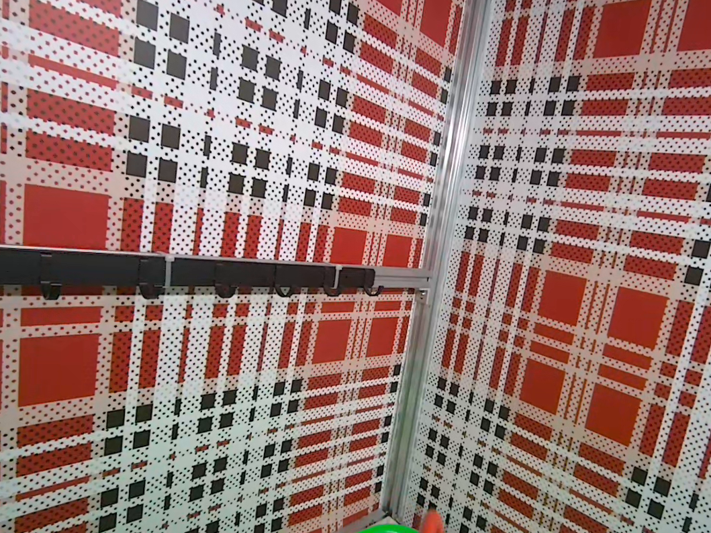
**Question:** Let me know the depth of pixel (81, 336).
**Answer:** 52.2 centimeters

**Question:** Determine whether pixel (151, 139) or pixel (513, 309) is closer to the camera.
**Answer:** pixel (151, 139)

**Question:** What is the depth value of pixel (703, 325)?
**Answer:** 54.4 centimeters

**Question:** Can you tell how far pixel (258, 337) is from the camera?
**Answer:** 66.6 centimeters

**Question:** Estimate the camera's range to pixel (593, 95).
**Answer:** 67.1 centimeters

**Question:** From the camera, how far is pixel (509, 60)?
**Answer:** 77.8 centimeters

